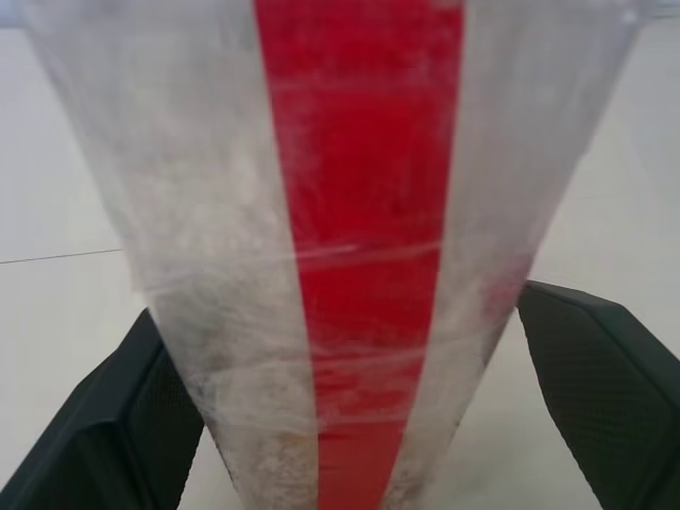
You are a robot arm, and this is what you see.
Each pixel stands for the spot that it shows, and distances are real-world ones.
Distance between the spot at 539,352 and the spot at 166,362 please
approximately 7.0 cm
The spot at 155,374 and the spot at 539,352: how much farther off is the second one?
approximately 2.3 cm
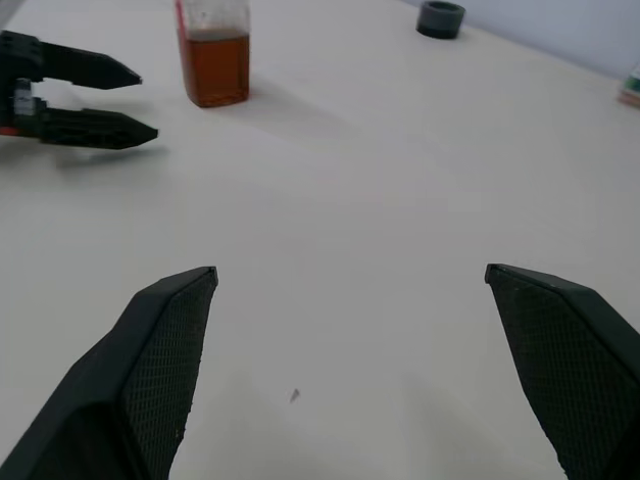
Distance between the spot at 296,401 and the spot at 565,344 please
approximately 13.1 cm
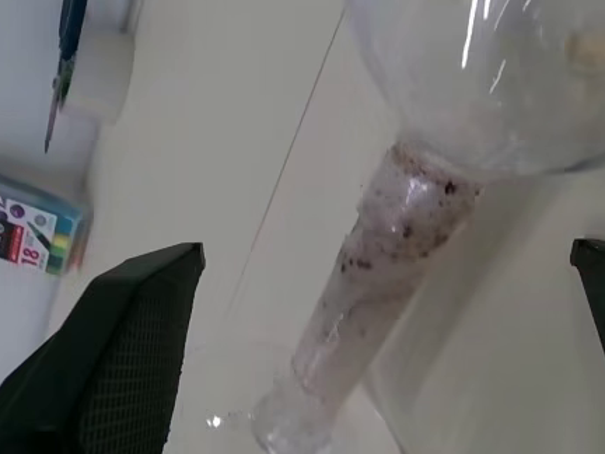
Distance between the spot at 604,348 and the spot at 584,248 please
approximately 1.7 cm
